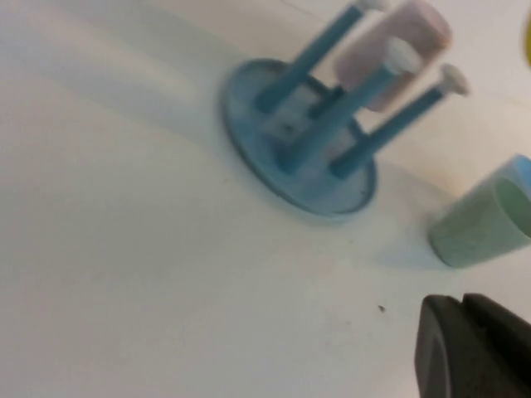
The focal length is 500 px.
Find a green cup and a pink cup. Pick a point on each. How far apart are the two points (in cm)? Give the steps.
Green cup: pixel (485, 225), depth ≈ 48.4 cm
Pink cup: pixel (417, 24), depth ≈ 42.8 cm
Difference in the image plane ≈ 19.2 cm
Depth difference = 48.4 - 42.8 = 5.6 cm
Distance = √(difference in the image plane² + depth difference²) = √(19.2² + 5.6²) = 20.0 cm
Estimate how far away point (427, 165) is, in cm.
63.8
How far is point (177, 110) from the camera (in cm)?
41.8
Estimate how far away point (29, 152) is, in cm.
31.5
